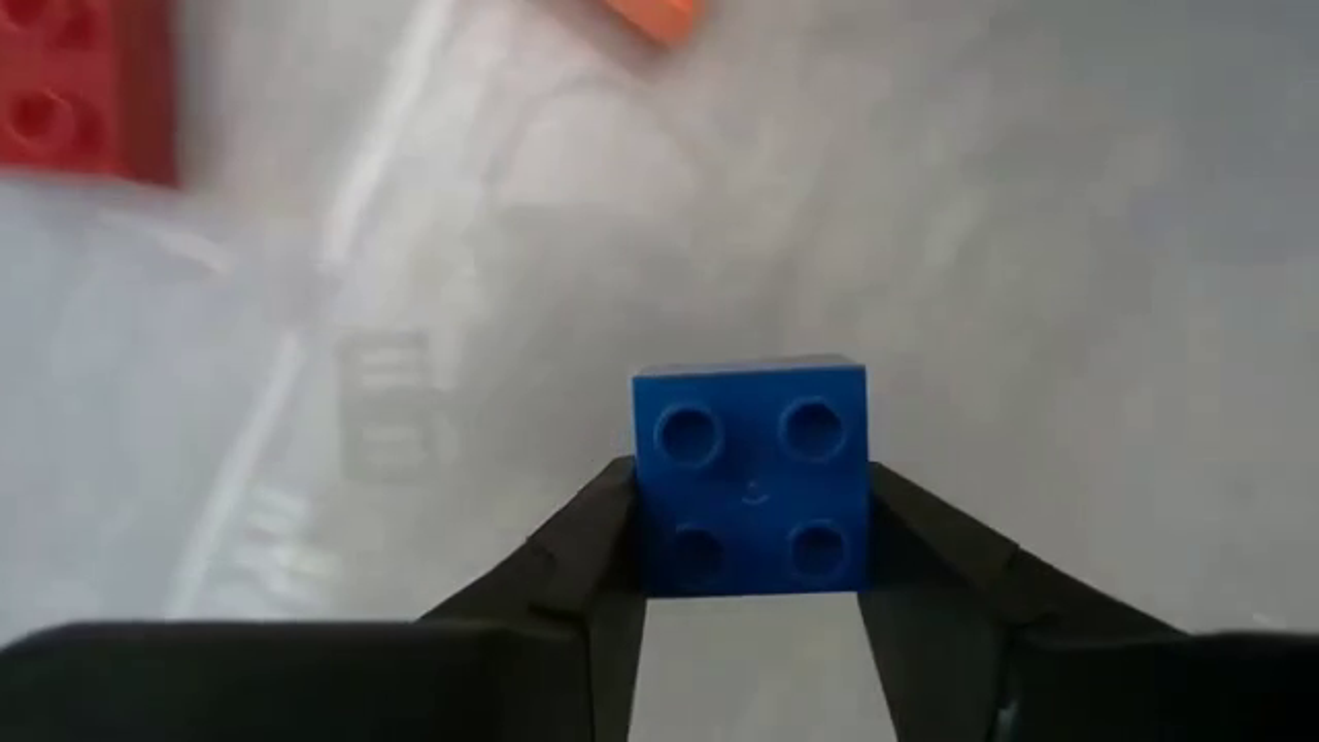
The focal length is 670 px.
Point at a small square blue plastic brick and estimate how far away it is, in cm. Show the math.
Position in the image: (753, 452)
Endpoints: (638, 481), (867, 472)
Apparent span = √((867 - 638)² + (481 - 472)²) = 229 px
Physical span ≈ 3.0 cm
Depth = focal length × physical span / apparent span = 670 × 3.0 / 229 = 8.8 cm
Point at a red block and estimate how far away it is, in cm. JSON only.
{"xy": [85, 48], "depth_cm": 10.5}
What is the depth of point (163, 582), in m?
0.141
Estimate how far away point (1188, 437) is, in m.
0.184
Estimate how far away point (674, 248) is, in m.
0.149
